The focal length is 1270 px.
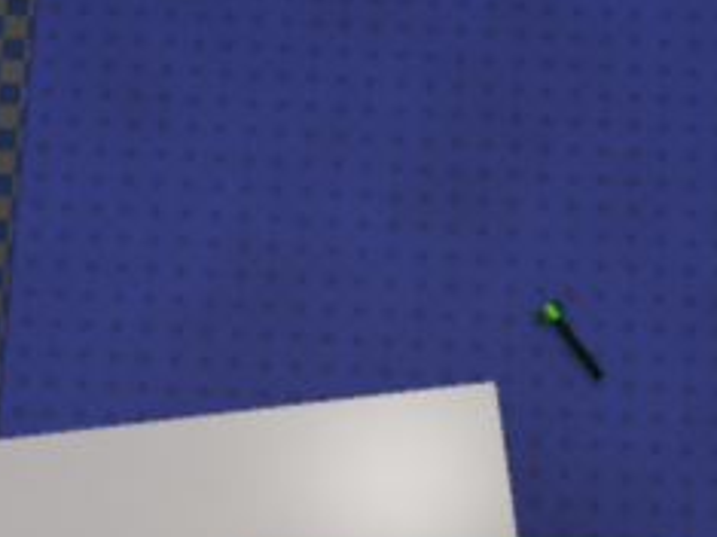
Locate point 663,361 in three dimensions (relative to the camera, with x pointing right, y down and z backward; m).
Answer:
(0.122, 0.038, -0.513)

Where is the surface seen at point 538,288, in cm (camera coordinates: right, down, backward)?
(7.2, 0.8, -51.8)

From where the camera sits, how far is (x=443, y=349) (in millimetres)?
510

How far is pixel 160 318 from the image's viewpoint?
507 mm

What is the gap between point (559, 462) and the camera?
502 millimetres

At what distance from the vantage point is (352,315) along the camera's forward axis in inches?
20.14

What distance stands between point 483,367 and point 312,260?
3.19 inches

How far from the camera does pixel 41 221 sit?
51.4 cm

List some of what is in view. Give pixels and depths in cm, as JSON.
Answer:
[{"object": "bolt", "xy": [569, 337], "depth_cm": 50.6}]

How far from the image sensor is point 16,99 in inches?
49.95

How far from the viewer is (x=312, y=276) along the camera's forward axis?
51.4 centimetres

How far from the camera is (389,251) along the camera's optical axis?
518 mm
